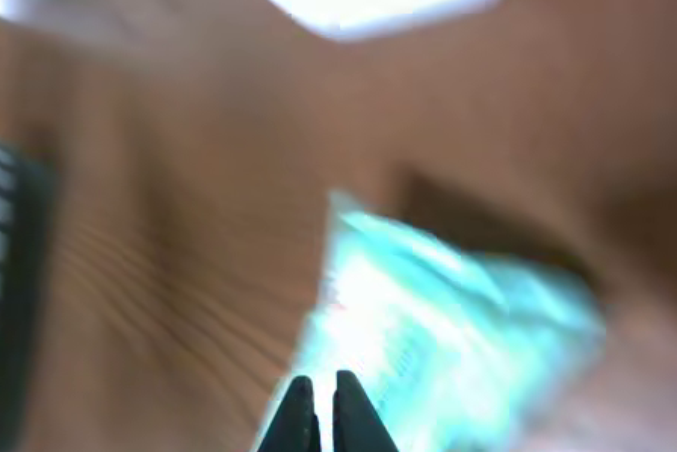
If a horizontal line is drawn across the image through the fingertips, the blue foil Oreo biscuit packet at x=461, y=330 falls above it.
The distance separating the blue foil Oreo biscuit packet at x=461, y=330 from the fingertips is 7.6 centimetres.
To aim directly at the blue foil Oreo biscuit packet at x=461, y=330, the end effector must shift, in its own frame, down.
